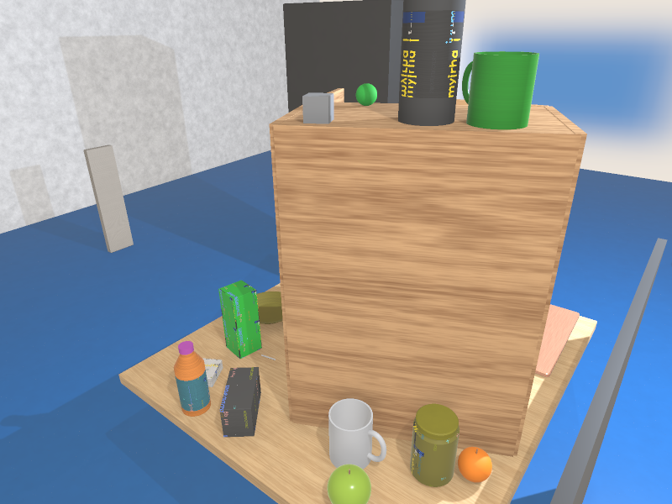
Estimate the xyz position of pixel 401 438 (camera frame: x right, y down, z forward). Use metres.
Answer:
(0.133, 0.375, 0.957)

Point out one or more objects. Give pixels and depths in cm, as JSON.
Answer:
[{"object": "mug", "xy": [353, 441], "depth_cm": 85.6}, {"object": "jar", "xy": [434, 445], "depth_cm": 81.0}, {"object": "box", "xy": [240, 402], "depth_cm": 95.2}]

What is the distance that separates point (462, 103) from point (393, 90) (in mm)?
1118

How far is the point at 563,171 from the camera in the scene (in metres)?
0.676

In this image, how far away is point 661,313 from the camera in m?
2.439

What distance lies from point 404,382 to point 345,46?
158.3 cm

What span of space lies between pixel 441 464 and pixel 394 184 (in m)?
0.495

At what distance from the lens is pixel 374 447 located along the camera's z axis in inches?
37.09

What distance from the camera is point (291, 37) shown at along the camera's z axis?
2.170 meters

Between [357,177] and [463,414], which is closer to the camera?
[357,177]

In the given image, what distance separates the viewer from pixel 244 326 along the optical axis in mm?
1168

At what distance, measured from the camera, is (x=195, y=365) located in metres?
0.979

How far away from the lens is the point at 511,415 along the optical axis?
2.878 feet

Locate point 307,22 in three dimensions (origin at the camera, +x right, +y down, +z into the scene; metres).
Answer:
(-0.124, -1.010, 2.088)

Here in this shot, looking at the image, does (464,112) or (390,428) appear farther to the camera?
(390,428)

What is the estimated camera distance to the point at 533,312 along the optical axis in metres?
0.779

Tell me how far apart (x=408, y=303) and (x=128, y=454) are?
1.356 meters
